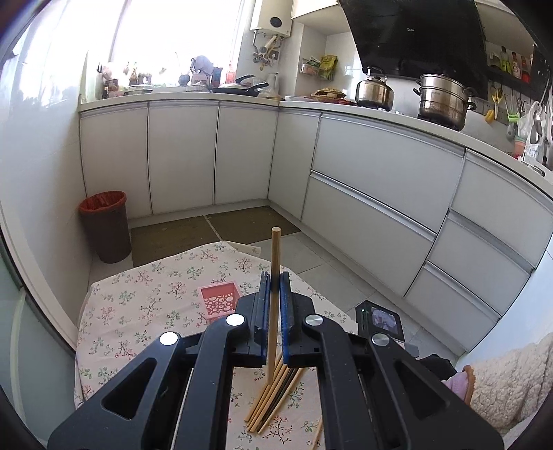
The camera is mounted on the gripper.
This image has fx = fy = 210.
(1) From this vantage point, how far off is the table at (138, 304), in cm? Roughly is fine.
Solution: approximately 40 cm
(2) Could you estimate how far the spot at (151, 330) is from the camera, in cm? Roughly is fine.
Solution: approximately 36 cm
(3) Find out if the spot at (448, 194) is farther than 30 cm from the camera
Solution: yes
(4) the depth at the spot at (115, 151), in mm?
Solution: approximately 813 mm
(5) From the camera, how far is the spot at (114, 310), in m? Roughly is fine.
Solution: approximately 0.36 m
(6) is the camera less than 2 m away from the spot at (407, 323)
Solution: yes
